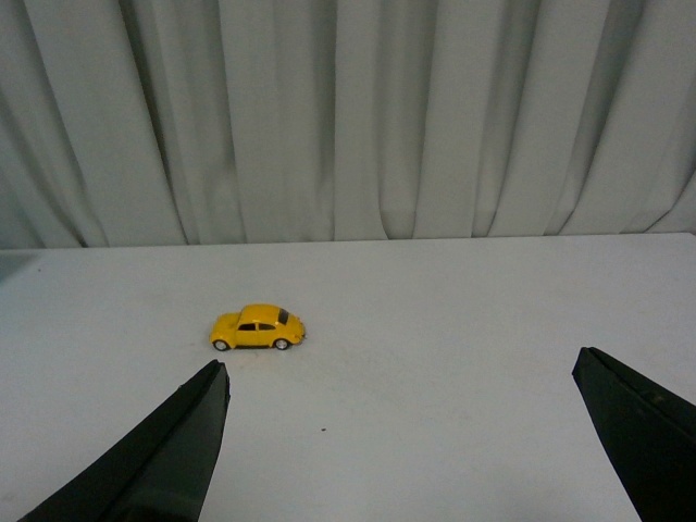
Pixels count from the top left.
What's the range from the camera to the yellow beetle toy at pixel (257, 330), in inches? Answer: ~18.2 inches.
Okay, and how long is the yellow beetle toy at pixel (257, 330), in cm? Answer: ~10.2 centimetres.
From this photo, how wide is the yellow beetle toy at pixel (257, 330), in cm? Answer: ~4.7 centimetres.
